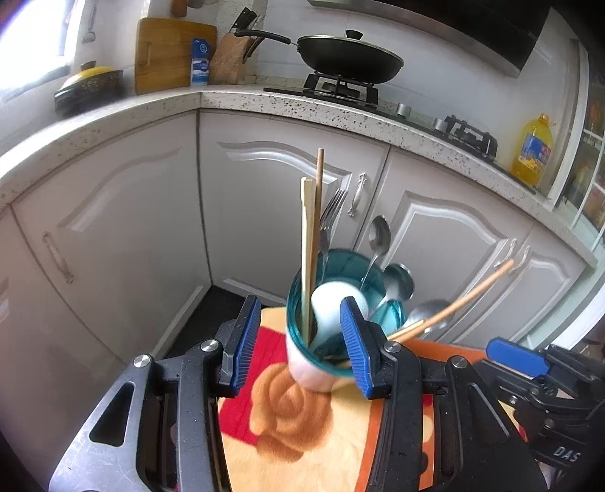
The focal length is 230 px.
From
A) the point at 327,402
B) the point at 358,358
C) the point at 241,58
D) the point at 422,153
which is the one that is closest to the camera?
the point at 358,358

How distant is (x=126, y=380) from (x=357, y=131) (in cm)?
45.6

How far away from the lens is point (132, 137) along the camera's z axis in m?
0.31

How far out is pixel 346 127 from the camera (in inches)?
15.29

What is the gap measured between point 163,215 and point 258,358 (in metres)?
0.41

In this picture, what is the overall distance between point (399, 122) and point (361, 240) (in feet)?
0.96

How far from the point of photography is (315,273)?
0.22 metres

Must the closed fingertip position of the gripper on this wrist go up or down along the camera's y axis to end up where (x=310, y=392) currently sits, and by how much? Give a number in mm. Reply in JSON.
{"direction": "down", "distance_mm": 146}

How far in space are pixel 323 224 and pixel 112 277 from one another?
1.452 feet

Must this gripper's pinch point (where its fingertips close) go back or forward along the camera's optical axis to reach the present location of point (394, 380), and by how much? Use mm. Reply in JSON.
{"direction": "back", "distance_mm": 69}

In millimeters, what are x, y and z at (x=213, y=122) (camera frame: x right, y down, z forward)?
(-203, -296, 467)

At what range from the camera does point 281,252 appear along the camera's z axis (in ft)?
2.17

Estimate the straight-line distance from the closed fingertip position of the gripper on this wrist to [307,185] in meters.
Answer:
0.11

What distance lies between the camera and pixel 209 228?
694 millimetres

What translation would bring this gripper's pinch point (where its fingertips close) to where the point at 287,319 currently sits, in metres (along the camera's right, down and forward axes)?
(-0.010, 0.027, 0.063)

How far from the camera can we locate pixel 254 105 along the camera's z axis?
1.327 feet

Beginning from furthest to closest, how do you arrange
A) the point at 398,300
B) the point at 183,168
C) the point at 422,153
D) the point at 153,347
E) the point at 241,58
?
the point at 241,58, the point at 153,347, the point at 183,168, the point at 422,153, the point at 398,300

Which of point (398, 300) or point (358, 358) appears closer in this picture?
point (358, 358)

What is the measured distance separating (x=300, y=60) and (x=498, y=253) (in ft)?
3.33

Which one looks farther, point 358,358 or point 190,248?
point 190,248

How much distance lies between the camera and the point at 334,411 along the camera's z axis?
23.3cm

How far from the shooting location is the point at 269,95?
0.39 meters

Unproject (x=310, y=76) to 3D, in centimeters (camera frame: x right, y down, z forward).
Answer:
(3.4, -54.3, 59.7)

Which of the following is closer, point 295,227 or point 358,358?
point 358,358

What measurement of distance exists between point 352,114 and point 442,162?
19.5 cm

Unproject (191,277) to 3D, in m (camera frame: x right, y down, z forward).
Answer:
(-0.362, 0.099, 0.717)

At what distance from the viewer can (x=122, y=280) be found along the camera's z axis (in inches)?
15.65
